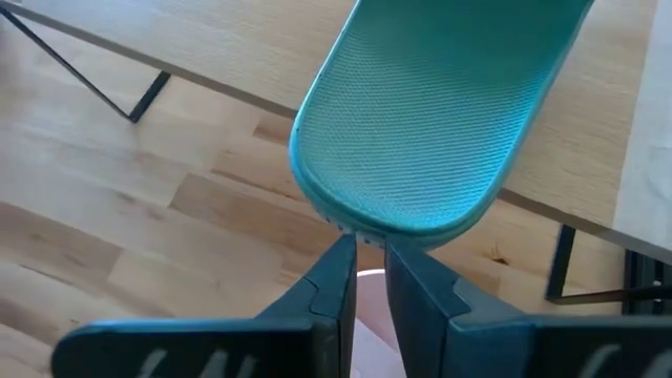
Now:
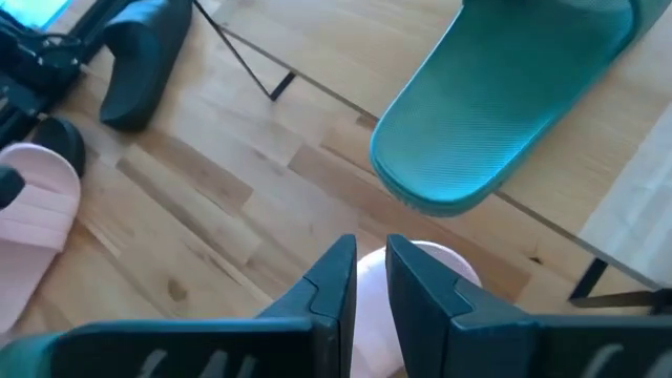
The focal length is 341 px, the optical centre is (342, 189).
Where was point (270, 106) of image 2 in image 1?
[131, 130]
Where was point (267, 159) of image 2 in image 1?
[137, 201]
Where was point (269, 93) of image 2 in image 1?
[127, 114]
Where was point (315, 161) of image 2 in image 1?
[208, 192]
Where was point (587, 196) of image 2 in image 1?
[604, 172]
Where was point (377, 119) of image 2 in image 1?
[293, 111]
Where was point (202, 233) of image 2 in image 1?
[43, 333]
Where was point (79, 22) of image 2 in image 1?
out of view
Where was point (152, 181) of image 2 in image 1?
out of view
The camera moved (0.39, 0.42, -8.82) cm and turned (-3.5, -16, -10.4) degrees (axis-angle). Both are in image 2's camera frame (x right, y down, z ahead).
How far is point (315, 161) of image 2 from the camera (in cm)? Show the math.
Same point in image 1: (208, 192)
Lens distortion: small
Corrected for the turn = (208, 192) rotated by (3.5, 16, 10.4) degrees = (312, 157)
Shift in y = 157 - 161 = -4 px, too small to triangulate
Estimated depth ≈ 41.9 cm
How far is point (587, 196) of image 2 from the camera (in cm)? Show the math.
Same point in image 1: (604, 172)
Lens distortion: small
Corrected for the turn = (604, 172) rotated by (3.5, 16, 10.4) degrees = (804, 216)
Shift in x = 804 - 587 = 217 px
Pixels from centre = 804 - 342 = 462 px
Depth = (focal length · move right - pixels from centre · move ahead) / shift = (341 · 0.39 - 462 · (-8.82)) / 217 = (132.99 - (-4074.84)) / 217 = 4207.83 / 217 = 19.4 cm
